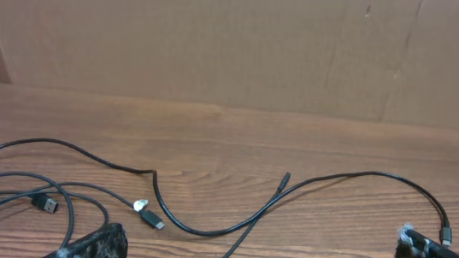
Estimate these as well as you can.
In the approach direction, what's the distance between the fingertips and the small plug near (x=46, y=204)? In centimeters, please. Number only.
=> 16.9
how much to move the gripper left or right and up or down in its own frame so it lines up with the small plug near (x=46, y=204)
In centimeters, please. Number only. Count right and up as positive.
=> (-23.9, -12.2)
